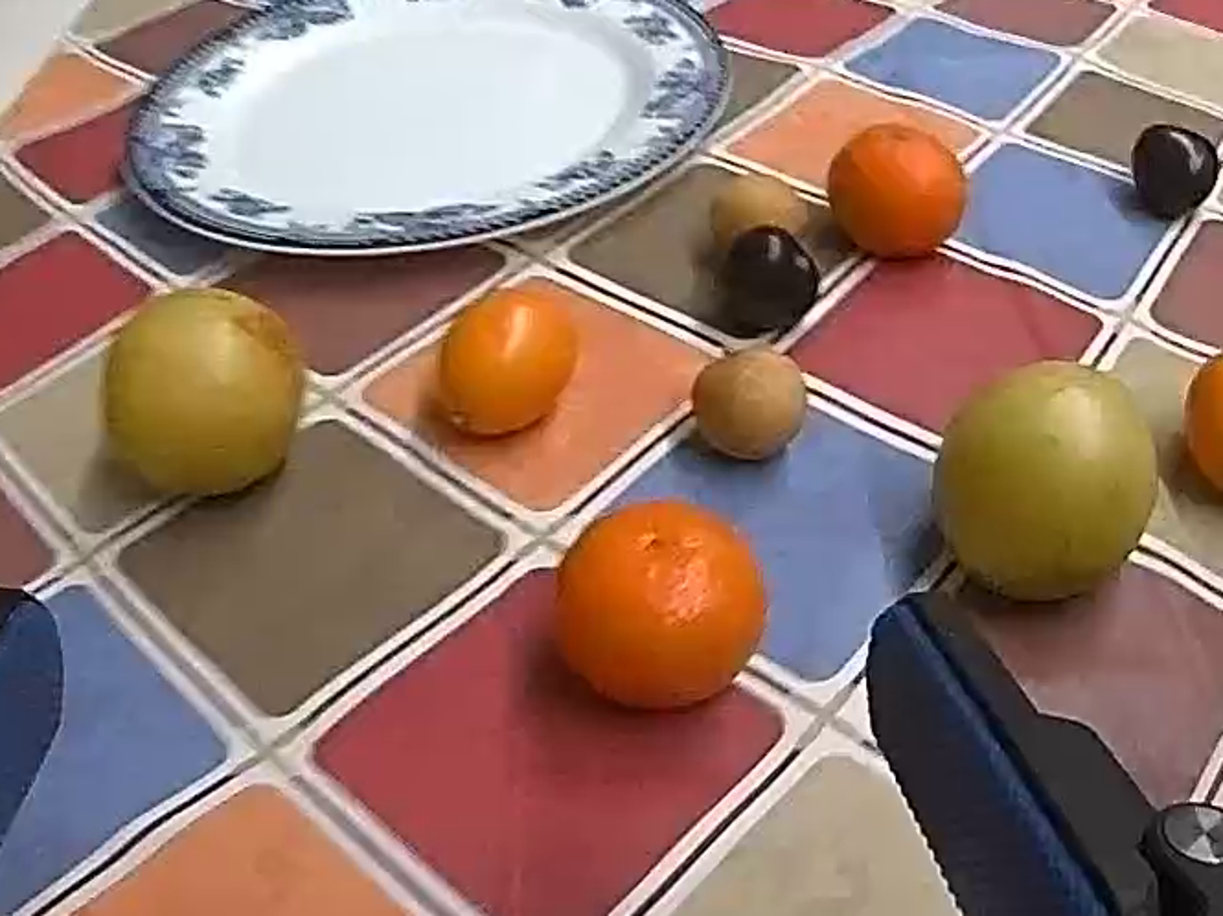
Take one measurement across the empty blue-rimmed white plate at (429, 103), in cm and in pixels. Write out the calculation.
True span: about 21.4 cm
Edges: (125, 142), (726, 73)
Apparent span = sqrt((726 - 125)^2 + (142 - 73)^2) = 605 px
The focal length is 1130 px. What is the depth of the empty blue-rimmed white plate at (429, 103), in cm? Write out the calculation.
Depth = focal length * true span / apparent span = 1130 * 21.4 / 605 = 40.0 cm
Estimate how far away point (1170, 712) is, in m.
0.180
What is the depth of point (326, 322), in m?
0.316
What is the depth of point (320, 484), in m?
0.266
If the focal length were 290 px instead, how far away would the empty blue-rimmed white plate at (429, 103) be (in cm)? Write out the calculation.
Depth = focal length * true span / apparent span = 290 * 21.4 / 605 = 10.3 cm
